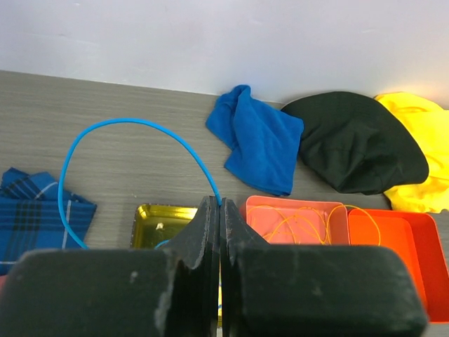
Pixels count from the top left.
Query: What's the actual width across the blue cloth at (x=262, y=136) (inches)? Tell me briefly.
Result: I'd estimate 7.5in.
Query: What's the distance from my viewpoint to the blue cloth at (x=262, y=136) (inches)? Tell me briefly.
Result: Looks like 20.0in.
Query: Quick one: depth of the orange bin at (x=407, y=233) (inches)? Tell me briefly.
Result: Somewhere near 21.7in.
